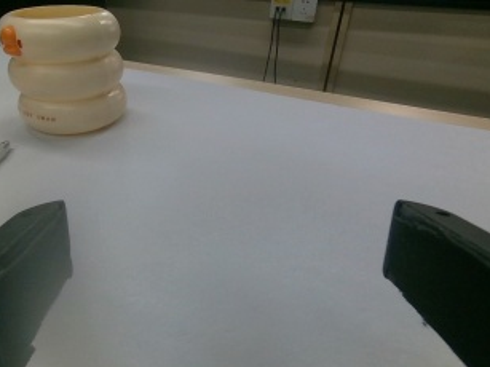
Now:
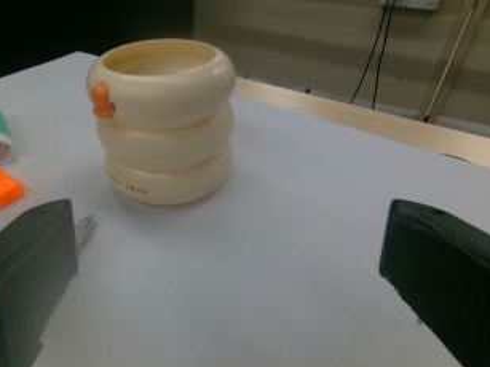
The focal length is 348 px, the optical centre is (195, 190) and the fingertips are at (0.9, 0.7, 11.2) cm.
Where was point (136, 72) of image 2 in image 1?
[38, 18]
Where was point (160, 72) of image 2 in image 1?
[58, 17]
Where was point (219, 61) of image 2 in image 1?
[105, 16]
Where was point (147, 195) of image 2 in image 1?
[55, 122]
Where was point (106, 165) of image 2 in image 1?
[19, 105]
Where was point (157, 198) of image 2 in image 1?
[64, 126]
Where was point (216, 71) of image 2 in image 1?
[103, 22]
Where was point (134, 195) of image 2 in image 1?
[45, 126]
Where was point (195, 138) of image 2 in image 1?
[90, 72]
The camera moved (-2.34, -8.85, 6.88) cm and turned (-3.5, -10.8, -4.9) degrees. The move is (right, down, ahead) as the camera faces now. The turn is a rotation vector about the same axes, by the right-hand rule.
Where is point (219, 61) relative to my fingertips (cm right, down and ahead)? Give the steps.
Same point in image 1: (105, 16)
Lens distortion: small
With the camera's turn undone = (105, 16) rotated by (3.5, 10.8, 4.9) degrees = (187, -11)
Shift in y = -11 − 61 = -72 px
Pixels from centre = -11 − 190 = -201 px
Depth = (focal length × move down − pixels from centre × move ahead) / shift = (348 × (-8.85) − (-201) × 6.88) / (-72) = (-3079.8 − (-1382.88)) / (-72) = -1696.92 / (-72) = 23.6 cm
Right of the camera = (x − centre x) × depth / focal length = (219 − 195) × 23.6 / 348 = 1.6 cm
Down from the camera = (y − centre y) × depth / focal length = (61 − 190) × 23.6 / 348 = -8.7 cm
From the fingertips = (right, down, depth) − fingertips = (1.6, -8.7, 23.6) − (0.9, 0.7, 11.2) = (0.7, -9.4, 12.4) cm
Between the fingers? no
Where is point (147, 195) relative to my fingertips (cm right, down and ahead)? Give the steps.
Same point in image 1: (55, 122)
Lens distortion: small
With the camera's turn undone = (55, 122) rotated by (3.5, 10.8, 4.9) degrees = (132, 95)
Shift in y = 95 − 195 = -100 px
Pixels from centre = 95 − 190 = -95 px
Depth = (focal length × move down − pixels from centre × move ahead) / shift = (348 × (-8.85) − (-95) × 6.88) / (-100) = (-3079.8 − (-653.6)) / (-100) = -2426.2 / (-100) = 24.3 cm
Right of the camera = (x − centre x) × depth / focal length = (147 − 195) × 24.3 / 348 = -3.4 cm
Down from the camera = (y − centre y) × depth / focal length = (195 − 190) × 24.3 / 348 = 0.3 cm
From the fingertips = (right, down, depth) − fingertips = (-3.4, 0.3, 24.3) − (0.9, 0.7, 11.2) = (-4.3, -0.4, 13.1) cm
Between the fingers? no
